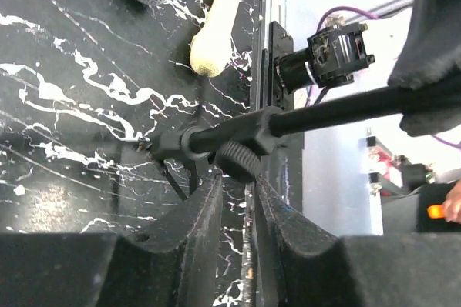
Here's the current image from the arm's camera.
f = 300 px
* **tool tip to the cream microphone at (211, 43):** 23.8cm
